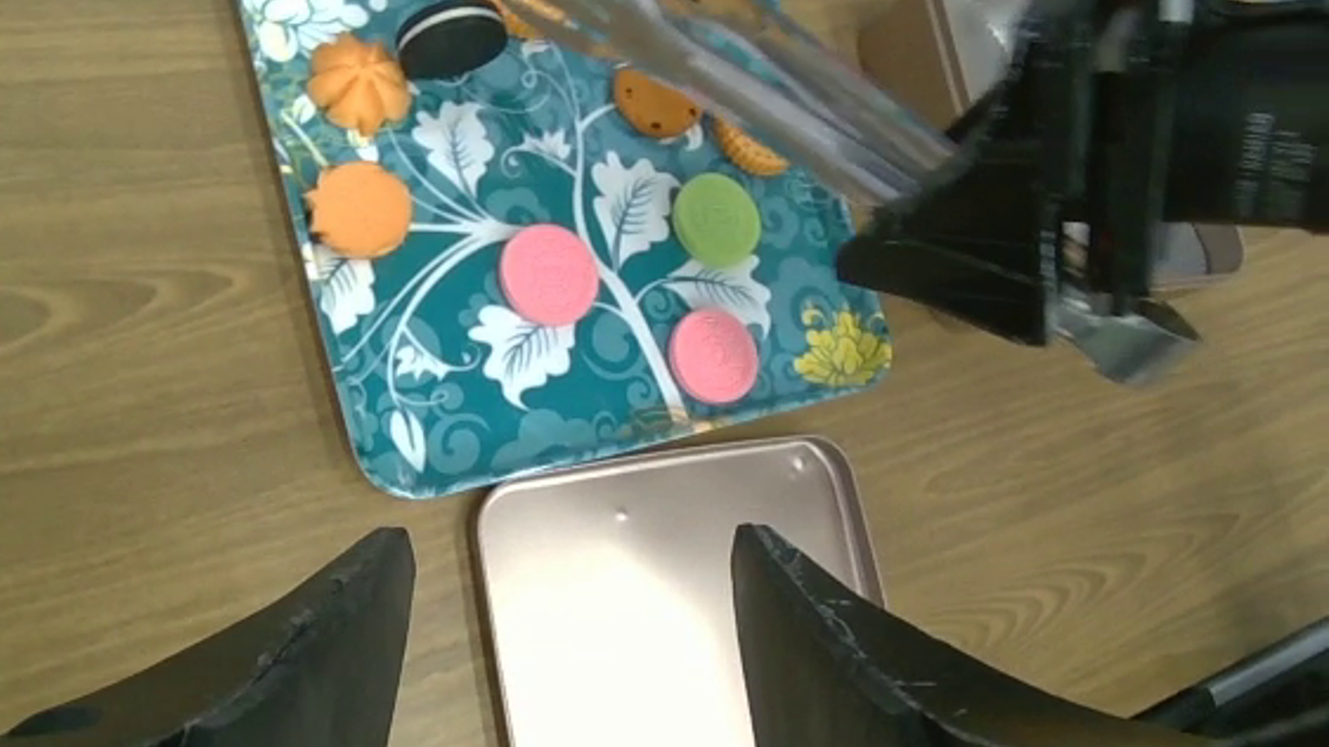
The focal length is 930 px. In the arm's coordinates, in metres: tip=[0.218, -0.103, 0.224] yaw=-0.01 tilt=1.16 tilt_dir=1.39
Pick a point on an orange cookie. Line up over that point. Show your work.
Orange cookie: pixel (360, 204)
Going straight down, the gripper lands at: (366, 616)
Offset right in the image ≈ -0.014 m
Offset up in the image ≈ 0.157 m
Image right, in the arm's axes = (cos(yaw), sin(yaw)) = (cos(-0.01), sin(-0.01)) = (1.000, -0.010)
Image up, in the arm's axes = (-sin(yaw), cos(yaw)) = (0.010, 1.000)
Move = offset right × image right + offset up × image up = -0.014 × (1.000, -0.010) + 0.157 × (0.010, 1.000) = (-0.012, 0.157) m
Goal = tip + move = (0.218, -0.103) + (-0.012, 0.157) = (0.206, 0.054) m
Length of the move = √((-0.012)² + 0.157²) = 0.157 m
Already lined up (within 0.02 m)? 0.157 ≥ 0.02, so no
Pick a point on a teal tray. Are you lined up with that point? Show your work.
Teal tray: pixel (464, 395)
Going straight down, the gripper lands at: (366, 616)
Offset right in the image ≈ 0.034 m
Offset up in the image ≈ 0.088 m
Image right, in the arm's axes = (cos(yaw), sin(yaw)) = (cos(-0.01), sin(-0.01)) = (1.000, -0.010)
Image up, in the arm's axes = (-sin(yaw), cos(yaw)) = (0.010, 1.000)
Move = offset right × image right + offset up × image up = 0.034 × (1.000, -0.010) + 0.088 × (0.010, 1.000) = (0.035, 0.088) m
Goal = tip + move = (0.218, -0.103) + (0.035, 0.088) = (0.253, -0.015) m
Length of the move = √(0.035² + 0.088²) = 0.095 m
Lined up (within 0.02 m)? 0.095 ≥ 0.02, so no
